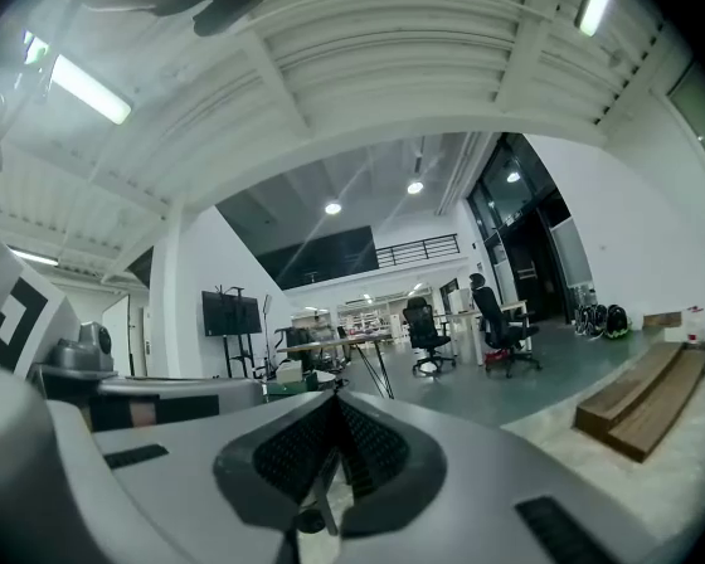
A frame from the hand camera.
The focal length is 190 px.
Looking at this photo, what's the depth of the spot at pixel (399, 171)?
591.8 centimetres
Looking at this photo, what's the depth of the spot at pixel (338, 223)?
785.1 centimetres
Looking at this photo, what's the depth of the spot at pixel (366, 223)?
794.5 centimetres
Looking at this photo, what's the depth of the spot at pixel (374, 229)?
795.9 centimetres
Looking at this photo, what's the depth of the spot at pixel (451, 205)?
726.6 centimetres
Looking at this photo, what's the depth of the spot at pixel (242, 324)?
284.4 centimetres
